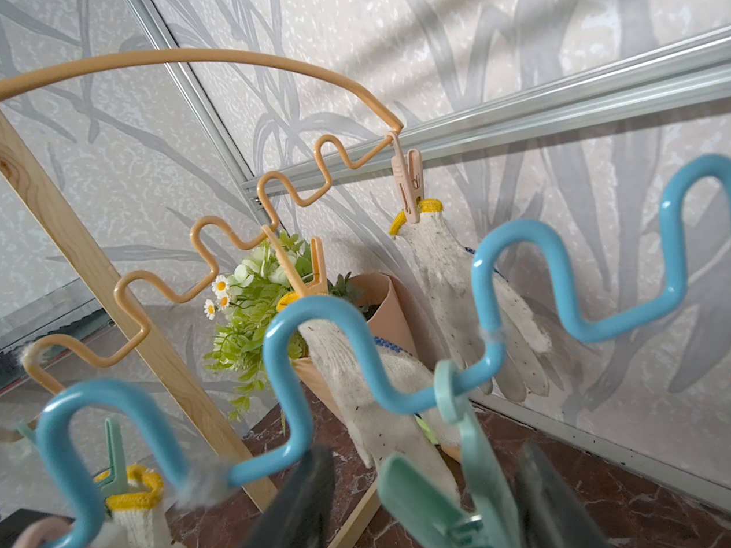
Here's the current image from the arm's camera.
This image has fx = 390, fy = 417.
Prompt: distance gripper fingertips→the pink clothespin at (44, 529) (millimetres)?
Response: 147 millimetres

